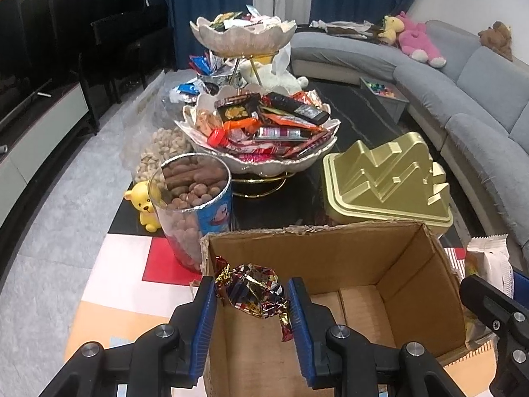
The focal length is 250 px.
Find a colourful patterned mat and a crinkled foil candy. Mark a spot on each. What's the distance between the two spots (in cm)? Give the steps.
Colourful patterned mat: pixel (119, 293), depth ≈ 33.2 cm
Crinkled foil candy: pixel (250, 293), depth ≈ 10.8 cm
Difference in the image plane ≈ 21.3 cm
Depth difference = 33.2 − 10.8 = 22.4 cm
Total distance = √(difference in the image plane² + depth difference²) = √(21.3² + 22.4²) = 30.9 cm
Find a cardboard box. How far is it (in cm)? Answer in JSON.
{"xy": [411, 269], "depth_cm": 25.4}
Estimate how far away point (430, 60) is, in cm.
135.3
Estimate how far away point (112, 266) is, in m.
0.361
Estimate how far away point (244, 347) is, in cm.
28.2
